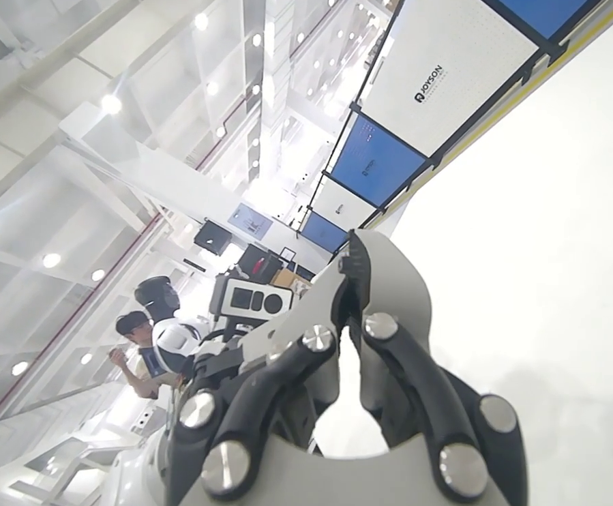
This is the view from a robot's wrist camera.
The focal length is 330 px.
What's the depth to the point at (273, 46)? -> 731cm
For this image, determine the depth of the point at (50, 268). -> 713cm
Please tell me the depth of the point at (335, 166) as seen from the camera. -> 396cm
Which is nearer to the camera, would you say: the point at (131, 161) or the point at (316, 75)? -> The point at (131, 161)
For this image, determine the depth of the point at (143, 232). -> 783cm
What's the camera depth reading for the point at (194, 73)? -> 704cm
The point at (316, 75) from the point at (131, 161), distance? -> 458cm
